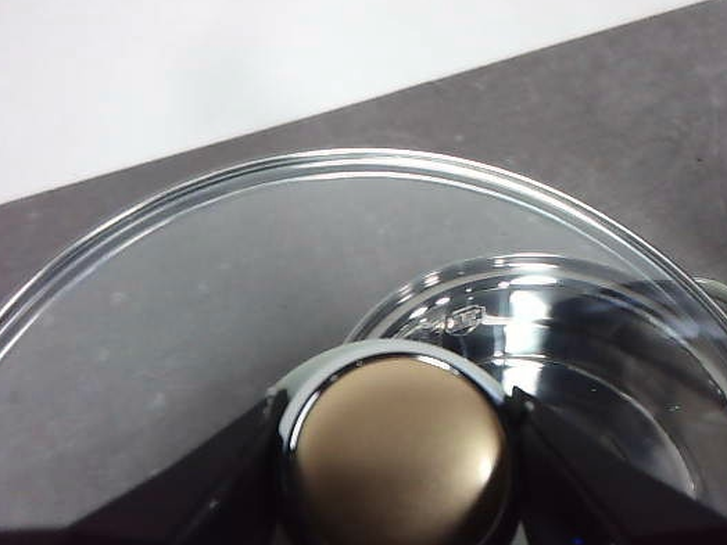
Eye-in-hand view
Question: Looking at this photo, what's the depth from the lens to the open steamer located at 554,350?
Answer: 6.9in.

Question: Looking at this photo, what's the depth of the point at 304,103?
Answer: 30.8in.

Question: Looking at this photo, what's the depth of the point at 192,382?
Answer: 7.3in.

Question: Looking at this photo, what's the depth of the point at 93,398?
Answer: 7.2in.

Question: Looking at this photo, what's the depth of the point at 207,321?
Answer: 7.4in.

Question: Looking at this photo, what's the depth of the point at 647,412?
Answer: 6.7in.

